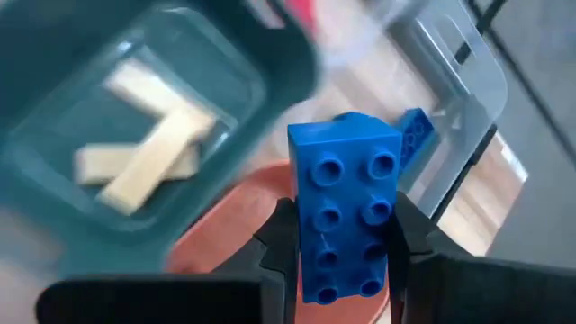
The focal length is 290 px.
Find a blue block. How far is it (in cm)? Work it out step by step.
Pixel: (345, 149)
Endpoints: (299, 212), (395, 203)
Size in the image = √((395 - 299)² + (212 - 203)²) = 96 px
Real size ≈ 2.7 cm
Distance = focal length · real size / size in the image = 290 · 2.7 / 96 = 8.2 cm
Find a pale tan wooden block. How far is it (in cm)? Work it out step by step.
Pixel: (129, 190)
Endpoints: (137, 151), (165, 174)
Size in the image = √((165 - 137)² + (174 - 151)²) = 36 px
Real size ≈ 2.4 cm
Distance = focal length · real size / size in the image = 290 · 2.4 / 36 = 19.3 cm
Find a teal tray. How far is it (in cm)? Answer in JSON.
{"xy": [238, 63], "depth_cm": 25.7}
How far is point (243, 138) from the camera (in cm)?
24.3
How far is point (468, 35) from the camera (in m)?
0.267
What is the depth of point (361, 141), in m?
0.075
